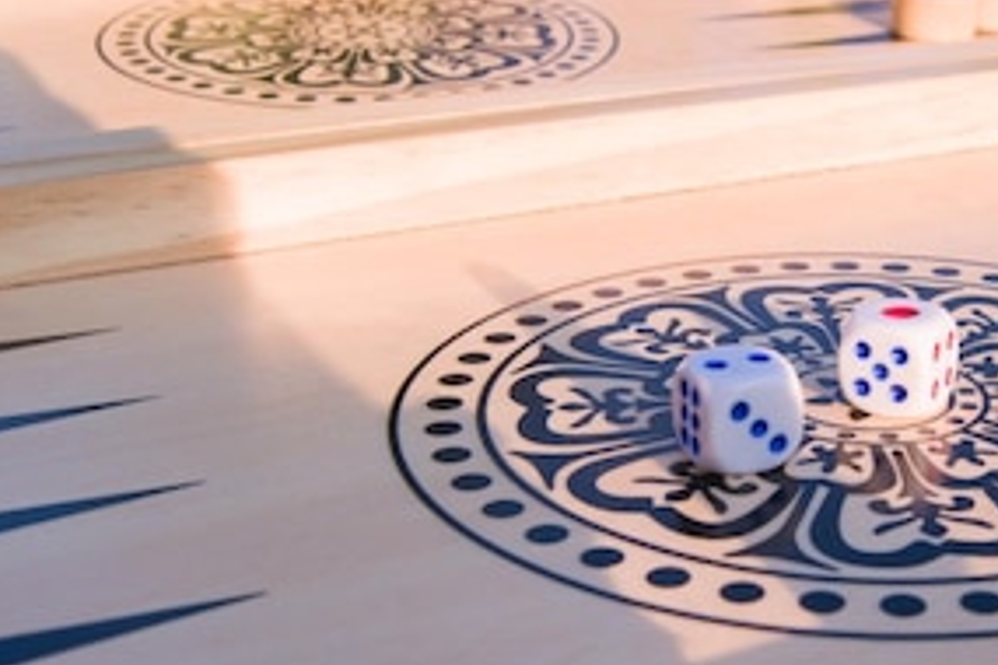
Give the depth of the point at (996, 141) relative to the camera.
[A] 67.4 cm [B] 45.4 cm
[B]
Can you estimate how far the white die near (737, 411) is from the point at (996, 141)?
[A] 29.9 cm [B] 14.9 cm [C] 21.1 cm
[B]
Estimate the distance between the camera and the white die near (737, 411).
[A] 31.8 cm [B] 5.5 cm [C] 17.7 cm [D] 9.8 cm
[A]
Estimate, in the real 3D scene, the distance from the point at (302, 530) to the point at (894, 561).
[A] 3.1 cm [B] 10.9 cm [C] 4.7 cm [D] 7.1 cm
[D]
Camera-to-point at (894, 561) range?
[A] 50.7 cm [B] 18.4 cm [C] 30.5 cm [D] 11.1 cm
[C]
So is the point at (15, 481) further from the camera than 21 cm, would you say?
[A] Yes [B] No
[A]
